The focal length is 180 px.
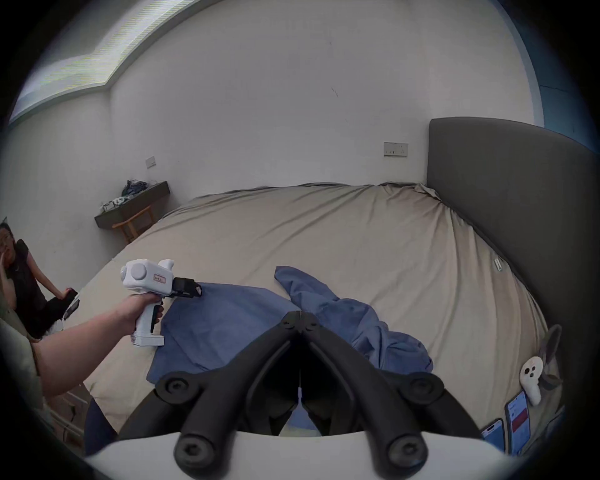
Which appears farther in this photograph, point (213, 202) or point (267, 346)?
point (213, 202)

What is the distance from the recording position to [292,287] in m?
0.421

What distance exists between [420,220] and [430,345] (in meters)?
0.573

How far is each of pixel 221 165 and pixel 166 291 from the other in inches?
48.34

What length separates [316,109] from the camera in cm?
94.1

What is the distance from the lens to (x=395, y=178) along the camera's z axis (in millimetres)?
1097

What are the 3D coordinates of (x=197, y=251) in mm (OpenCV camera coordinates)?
(-417, 46, 645)

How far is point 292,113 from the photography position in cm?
97.7

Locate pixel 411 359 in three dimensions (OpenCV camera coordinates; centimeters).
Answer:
(20.0, 21.3, 23.1)

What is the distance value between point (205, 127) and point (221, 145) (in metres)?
0.215

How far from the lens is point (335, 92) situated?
858 millimetres

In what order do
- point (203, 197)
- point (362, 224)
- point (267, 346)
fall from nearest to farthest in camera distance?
point (267, 346) < point (362, 224) < point (203, 197)

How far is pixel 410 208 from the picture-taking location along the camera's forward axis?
2.533 ft

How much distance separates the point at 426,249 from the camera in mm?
494

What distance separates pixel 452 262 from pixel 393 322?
31.4 centimetres

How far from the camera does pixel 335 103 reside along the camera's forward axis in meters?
0.901

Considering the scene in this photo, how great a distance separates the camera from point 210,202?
118.2 cm

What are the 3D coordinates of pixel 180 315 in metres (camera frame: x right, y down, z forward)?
(-0.316, 0.200, 0.377)

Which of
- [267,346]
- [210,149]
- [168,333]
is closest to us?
[267,346]

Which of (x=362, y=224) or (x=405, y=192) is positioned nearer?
(x=362, y=224)

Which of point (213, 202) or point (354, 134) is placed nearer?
point (354, 134)

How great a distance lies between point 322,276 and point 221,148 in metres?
1.260

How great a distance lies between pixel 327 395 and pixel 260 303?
1.197 ft
